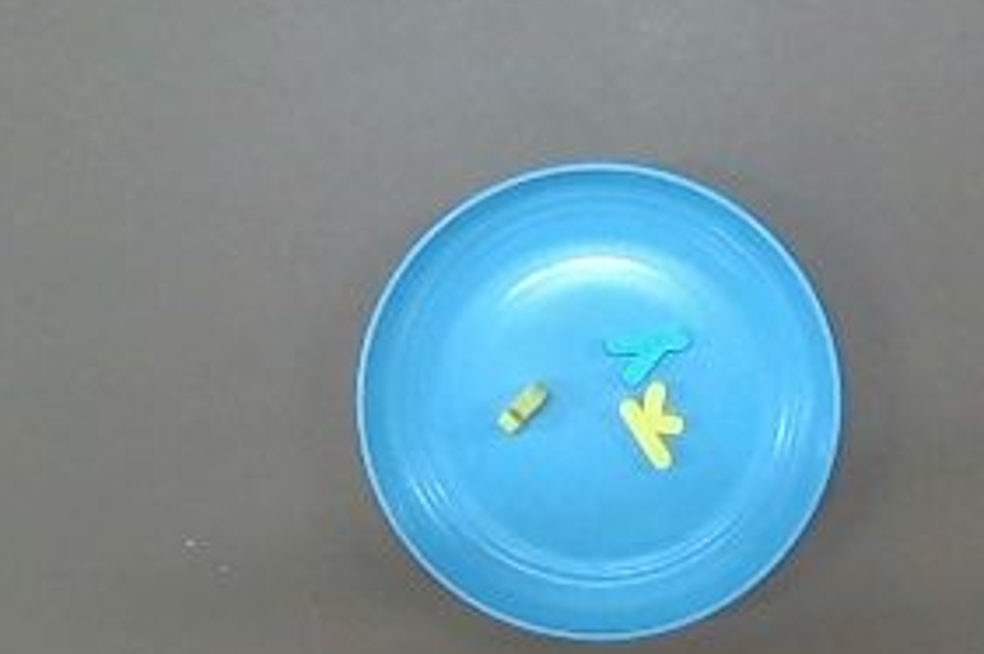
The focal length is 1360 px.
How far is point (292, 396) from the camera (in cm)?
57.8
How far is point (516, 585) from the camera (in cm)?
57.0
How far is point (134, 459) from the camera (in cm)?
58.2
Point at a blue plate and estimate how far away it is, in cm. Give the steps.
Location: (569, 281)
Opposite edges: (358, 402), (838, 402)
Size in pixels = 838 - 358 = 480 px
Actual size ≈ 19.7 cm
Depth = focal length · actual size / size in pixels = 1360 · 19.7 / 480 = 55.8 cm
